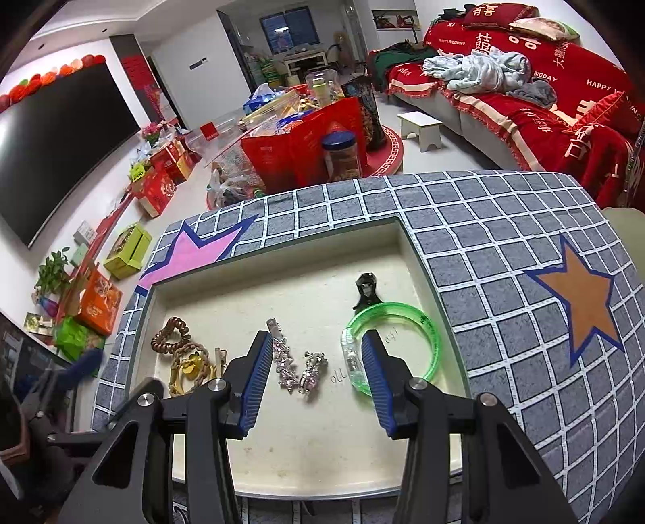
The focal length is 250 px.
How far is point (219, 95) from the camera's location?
322.4 cm

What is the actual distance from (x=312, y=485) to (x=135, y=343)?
0.22 meters

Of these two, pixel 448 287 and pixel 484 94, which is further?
pixel 484 94

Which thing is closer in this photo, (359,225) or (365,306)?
(365,306)

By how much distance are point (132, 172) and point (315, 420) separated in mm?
2750

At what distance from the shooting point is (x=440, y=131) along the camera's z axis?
1.34 metres

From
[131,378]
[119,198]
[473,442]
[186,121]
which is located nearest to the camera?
[473,442]

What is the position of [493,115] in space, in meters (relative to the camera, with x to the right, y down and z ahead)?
(0.780, -0.703, 0.703)

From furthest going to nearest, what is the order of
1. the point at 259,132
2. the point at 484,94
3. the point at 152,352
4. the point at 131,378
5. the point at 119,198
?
the point at 119,198
the point at 484,94
the point at 259,132
the point at 152,352
the point at 131,378

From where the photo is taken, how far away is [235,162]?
659 millimetres

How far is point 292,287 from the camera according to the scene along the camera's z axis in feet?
0.78

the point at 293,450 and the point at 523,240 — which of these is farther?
the point at 523,240

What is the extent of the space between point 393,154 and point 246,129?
1.780 ft

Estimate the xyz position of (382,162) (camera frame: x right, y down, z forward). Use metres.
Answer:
(0.207, -0.351, 0.696)

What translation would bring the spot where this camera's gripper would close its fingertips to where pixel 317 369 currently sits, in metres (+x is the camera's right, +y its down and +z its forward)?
(0.000, 0.033, 0.045)

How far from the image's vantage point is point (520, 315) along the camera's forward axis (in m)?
0.16

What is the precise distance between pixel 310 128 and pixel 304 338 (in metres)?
0.55

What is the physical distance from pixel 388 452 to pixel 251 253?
0.21 meters

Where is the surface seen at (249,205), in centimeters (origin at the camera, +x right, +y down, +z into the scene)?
(-9.8, -10.4, 35.0)

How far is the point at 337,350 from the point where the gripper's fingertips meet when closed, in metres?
0.07

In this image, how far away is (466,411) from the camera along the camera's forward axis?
6.4 centimetres

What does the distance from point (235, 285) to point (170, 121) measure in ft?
11.10

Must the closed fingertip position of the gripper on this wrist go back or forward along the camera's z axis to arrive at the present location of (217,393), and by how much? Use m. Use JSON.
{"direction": "back", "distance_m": 0.059}

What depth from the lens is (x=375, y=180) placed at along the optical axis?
307 mm

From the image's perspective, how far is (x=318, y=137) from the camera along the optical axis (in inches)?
22.74

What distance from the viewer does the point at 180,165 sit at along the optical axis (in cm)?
200.9

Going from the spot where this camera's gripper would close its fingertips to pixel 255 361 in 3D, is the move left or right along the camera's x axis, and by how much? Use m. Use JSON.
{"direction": "left", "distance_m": 0.025}
